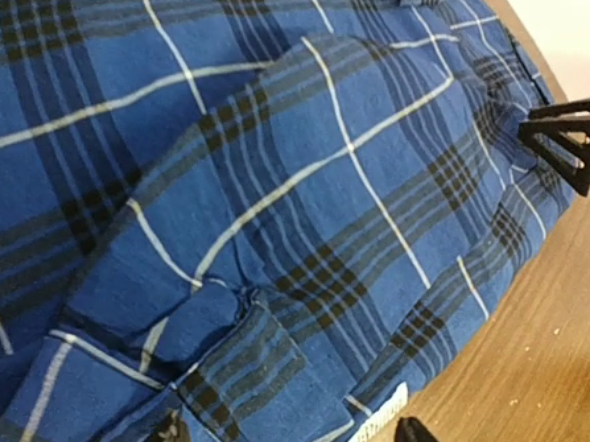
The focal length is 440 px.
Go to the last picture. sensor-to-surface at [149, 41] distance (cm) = 20
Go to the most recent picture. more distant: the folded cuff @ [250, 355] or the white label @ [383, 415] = white label
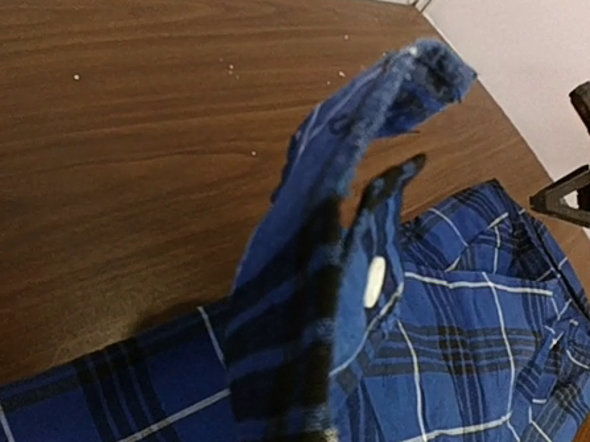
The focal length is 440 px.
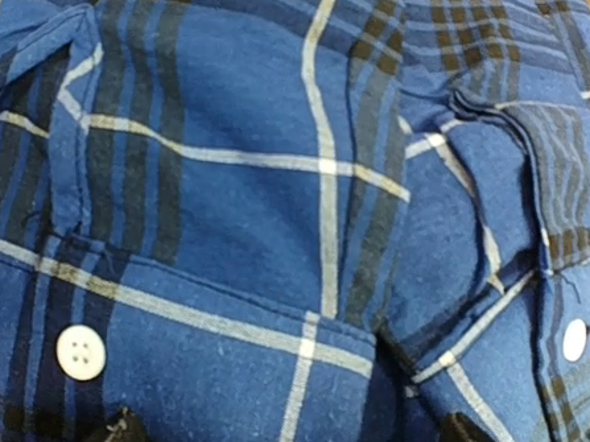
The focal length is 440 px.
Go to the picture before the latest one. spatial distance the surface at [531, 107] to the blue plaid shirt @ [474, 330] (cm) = 52
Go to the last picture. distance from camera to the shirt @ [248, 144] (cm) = 10
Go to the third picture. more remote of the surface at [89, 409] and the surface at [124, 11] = surface at [124, 11]
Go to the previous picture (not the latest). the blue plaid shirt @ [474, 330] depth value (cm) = 31
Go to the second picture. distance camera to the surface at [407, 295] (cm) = 31
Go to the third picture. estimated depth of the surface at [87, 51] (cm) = 10
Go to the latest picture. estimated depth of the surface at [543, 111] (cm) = 12
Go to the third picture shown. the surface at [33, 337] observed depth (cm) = 9
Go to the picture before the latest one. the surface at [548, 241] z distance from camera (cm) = 47
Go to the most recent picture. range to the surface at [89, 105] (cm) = 10
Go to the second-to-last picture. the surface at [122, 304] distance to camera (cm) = 24
